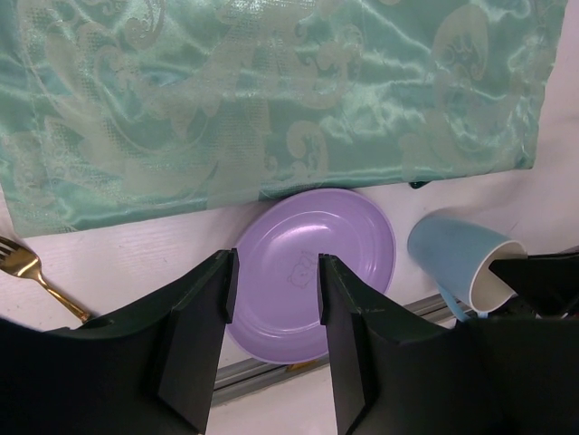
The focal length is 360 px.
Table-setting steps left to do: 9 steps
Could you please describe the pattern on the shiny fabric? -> The shiny fabric has a pale pattern of ornate swirls and scrolls.
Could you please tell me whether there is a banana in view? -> No, there is no banana in view.
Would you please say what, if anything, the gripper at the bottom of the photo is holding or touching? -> Its two black fingers are spread apart over the purple plate, and it isn't clear whether they are touching it.
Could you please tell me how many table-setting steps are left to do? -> 9 steps
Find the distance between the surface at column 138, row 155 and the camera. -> 0.268 m
